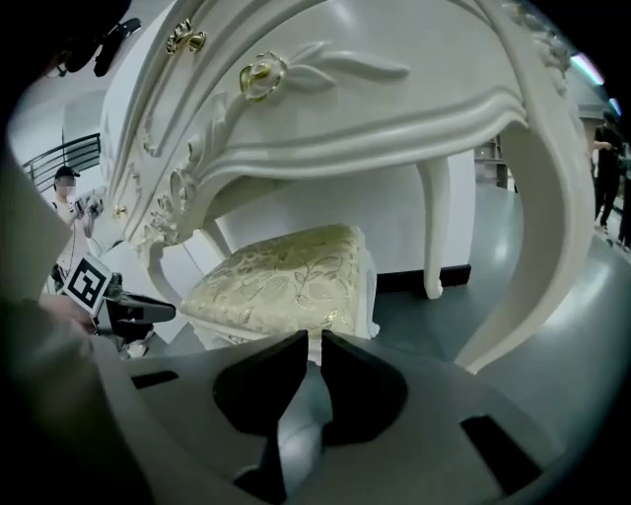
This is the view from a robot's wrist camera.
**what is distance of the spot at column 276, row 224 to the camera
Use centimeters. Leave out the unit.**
61.8

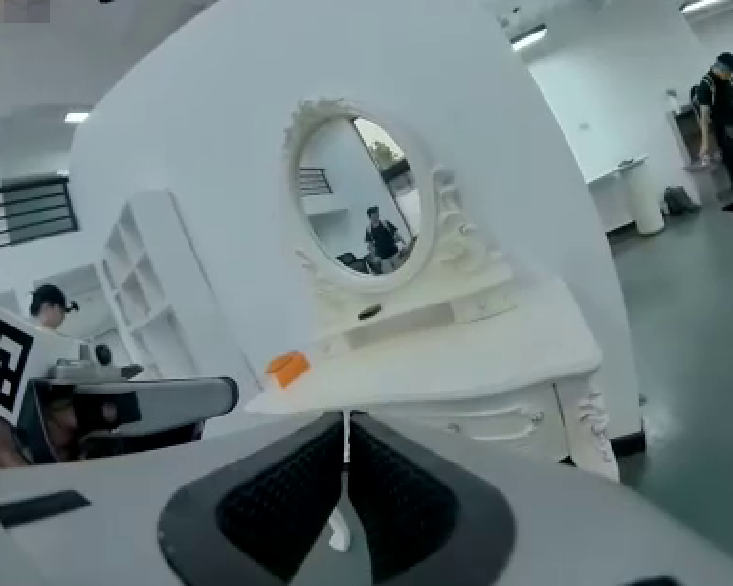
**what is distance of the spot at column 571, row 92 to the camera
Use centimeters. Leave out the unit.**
233.5

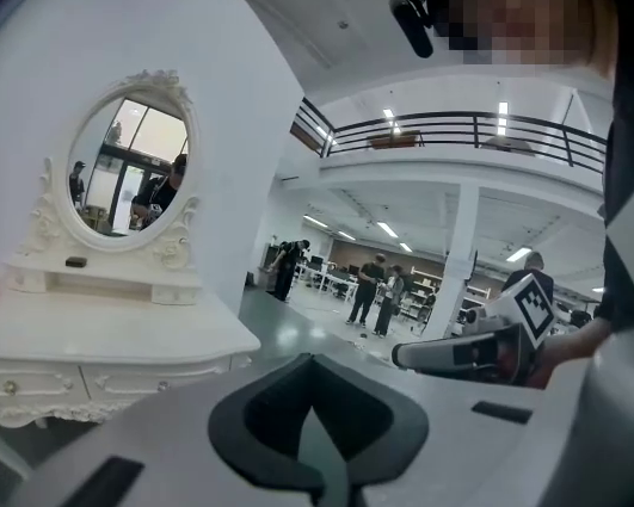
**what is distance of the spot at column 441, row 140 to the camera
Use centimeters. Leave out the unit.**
214.7

